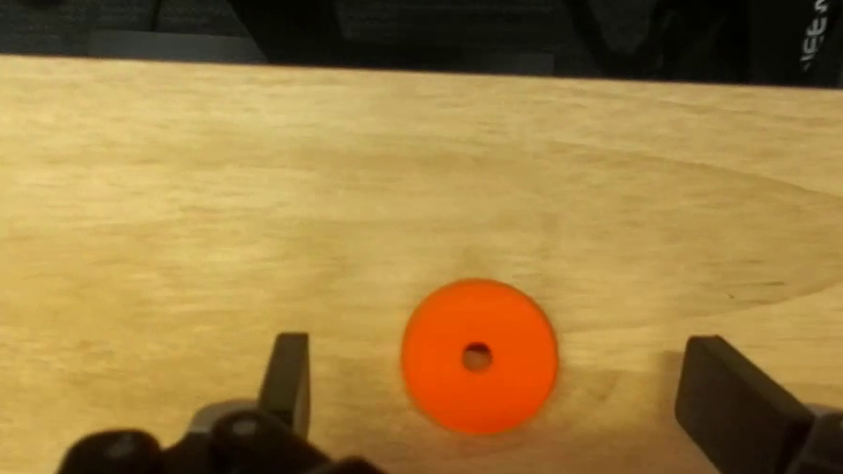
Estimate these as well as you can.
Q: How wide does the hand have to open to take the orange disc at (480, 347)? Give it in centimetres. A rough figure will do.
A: 4 cm
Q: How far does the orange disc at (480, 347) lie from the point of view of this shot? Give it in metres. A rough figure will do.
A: 0.17 m
